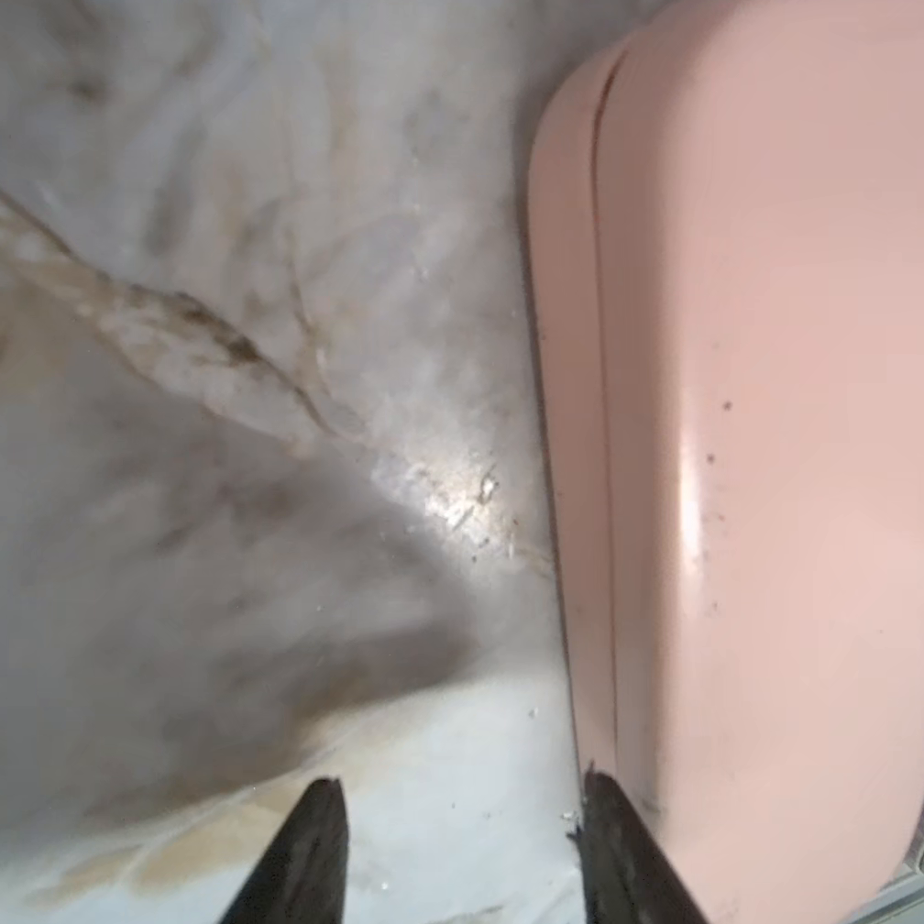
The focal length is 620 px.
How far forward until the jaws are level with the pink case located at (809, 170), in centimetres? 0.7 centimetres
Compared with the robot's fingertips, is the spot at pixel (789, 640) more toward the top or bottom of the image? top
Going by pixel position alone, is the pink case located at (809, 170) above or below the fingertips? above
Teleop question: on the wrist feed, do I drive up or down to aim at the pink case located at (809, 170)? up
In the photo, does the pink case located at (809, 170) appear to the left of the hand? no
